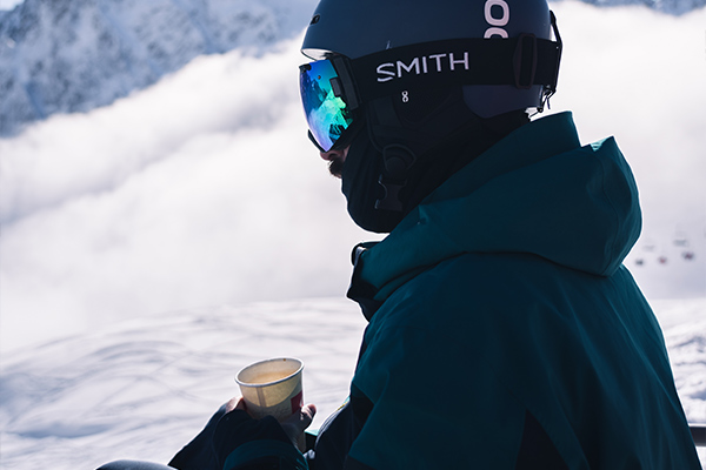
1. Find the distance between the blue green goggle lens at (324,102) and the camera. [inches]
36.3
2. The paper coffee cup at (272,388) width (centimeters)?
6.9
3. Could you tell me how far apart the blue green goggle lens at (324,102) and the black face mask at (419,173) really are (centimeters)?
17.5
